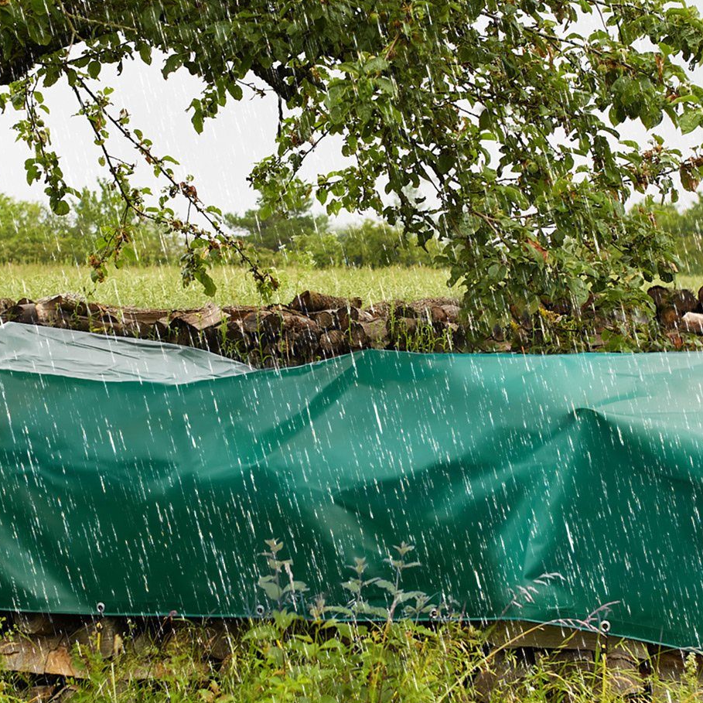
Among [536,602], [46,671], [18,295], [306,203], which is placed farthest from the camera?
[18,295]

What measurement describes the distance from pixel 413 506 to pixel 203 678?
1197mm

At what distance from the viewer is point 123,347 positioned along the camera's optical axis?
676 cm

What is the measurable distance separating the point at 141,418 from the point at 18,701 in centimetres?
127

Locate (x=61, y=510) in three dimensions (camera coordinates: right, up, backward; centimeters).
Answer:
(-126, -70, -485)

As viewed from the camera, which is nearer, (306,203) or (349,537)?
(349,537)

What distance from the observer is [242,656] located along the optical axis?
465cm

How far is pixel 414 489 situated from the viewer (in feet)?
14.3

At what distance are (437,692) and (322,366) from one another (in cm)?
155

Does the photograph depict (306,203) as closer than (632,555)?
No

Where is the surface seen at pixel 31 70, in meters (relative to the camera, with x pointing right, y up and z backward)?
(-1.97, 1.74, -6.99)

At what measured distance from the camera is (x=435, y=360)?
4.75 meters

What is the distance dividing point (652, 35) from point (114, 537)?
3.33 metres

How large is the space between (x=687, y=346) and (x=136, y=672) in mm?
3520

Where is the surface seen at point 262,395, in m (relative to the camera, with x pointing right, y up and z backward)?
(-0.38, -0.20, -4.80)

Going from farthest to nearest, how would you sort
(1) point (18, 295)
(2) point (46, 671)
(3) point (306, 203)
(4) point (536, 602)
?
(1) point (18, 295), (3) point (306, 203), (2) point (46, 671), (4) point (536, 602)

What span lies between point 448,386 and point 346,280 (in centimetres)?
1190

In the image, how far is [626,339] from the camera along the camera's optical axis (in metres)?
5.25

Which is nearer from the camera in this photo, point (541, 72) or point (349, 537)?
point (349, 537)

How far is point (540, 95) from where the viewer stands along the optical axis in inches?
207

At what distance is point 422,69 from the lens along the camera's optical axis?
5.06m

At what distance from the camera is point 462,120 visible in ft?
17.5

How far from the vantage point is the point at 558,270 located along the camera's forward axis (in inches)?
187
